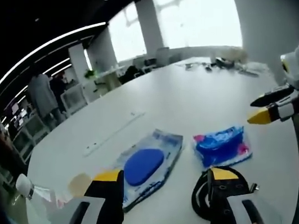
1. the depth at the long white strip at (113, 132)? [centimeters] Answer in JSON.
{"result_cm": 42.7}
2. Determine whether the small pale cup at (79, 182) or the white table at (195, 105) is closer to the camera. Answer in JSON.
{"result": "small pale cup"}
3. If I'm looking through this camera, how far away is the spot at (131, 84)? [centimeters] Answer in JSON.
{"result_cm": 100.0}
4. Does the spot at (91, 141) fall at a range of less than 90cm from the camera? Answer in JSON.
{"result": true}
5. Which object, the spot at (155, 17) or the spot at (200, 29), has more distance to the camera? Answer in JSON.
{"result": "spot at (155, 17)"}
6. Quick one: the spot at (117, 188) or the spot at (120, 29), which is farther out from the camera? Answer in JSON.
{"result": "spot at (120, 29)"}
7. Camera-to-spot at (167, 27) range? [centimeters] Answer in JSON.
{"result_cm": 218.5}
